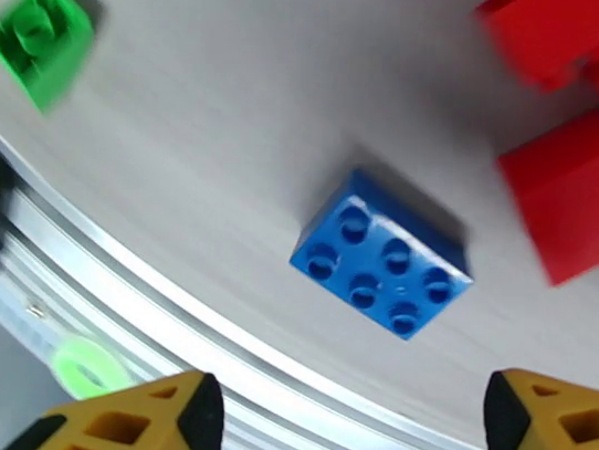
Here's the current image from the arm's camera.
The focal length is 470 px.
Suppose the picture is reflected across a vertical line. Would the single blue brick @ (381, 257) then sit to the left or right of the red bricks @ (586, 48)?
Right.
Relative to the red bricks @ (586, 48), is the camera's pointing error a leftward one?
Yes.
